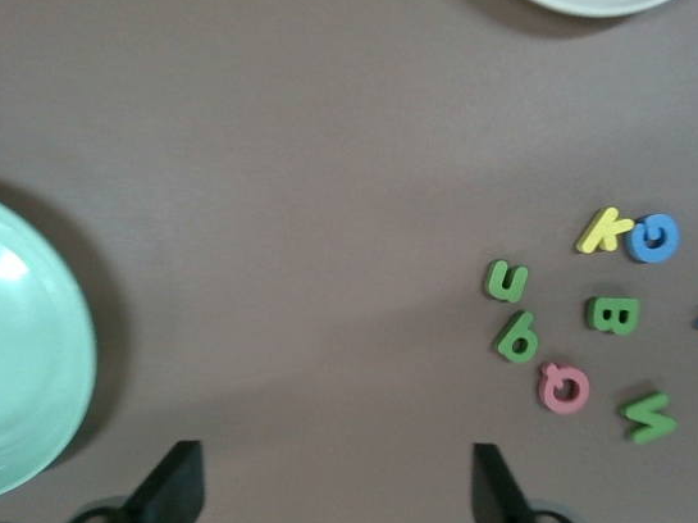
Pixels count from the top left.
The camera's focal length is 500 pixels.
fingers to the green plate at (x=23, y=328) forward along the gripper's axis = 14.4cm
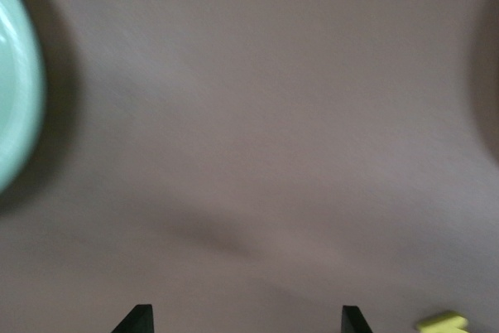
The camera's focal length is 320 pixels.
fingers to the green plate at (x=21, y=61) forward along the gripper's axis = 4.7cm
